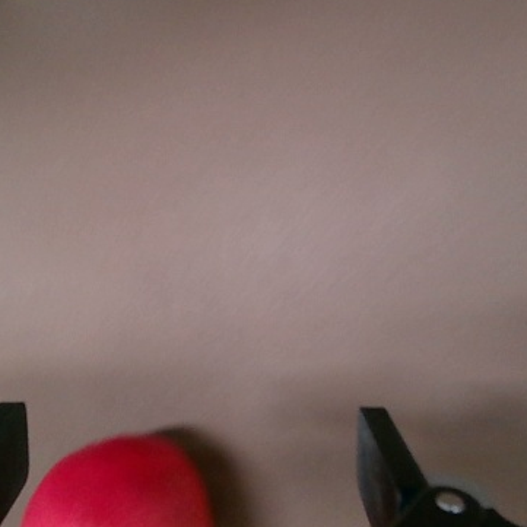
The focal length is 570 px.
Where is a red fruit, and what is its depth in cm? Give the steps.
Pixel: (124, 499)
Opposite edges: (31, 498), (206, 498)
Size in the image = 206 - 31 = 175 px
True size: about 6.7 cm
Depth = focal length * true size / size in the image = 570 * 6.7 / 175 = 21.8 cm
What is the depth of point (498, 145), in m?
0.213
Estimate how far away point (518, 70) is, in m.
0.212
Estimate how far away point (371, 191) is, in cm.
23.2
